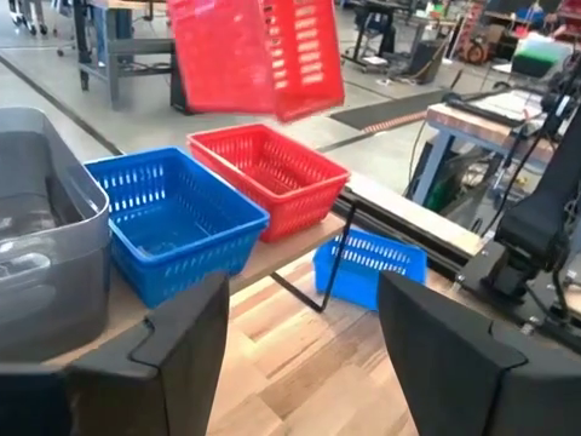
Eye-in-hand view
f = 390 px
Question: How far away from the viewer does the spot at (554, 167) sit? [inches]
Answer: 20.7

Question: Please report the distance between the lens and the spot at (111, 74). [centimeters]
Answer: 327.3

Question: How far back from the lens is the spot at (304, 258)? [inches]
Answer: 25.2

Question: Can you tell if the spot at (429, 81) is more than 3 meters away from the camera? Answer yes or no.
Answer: yes

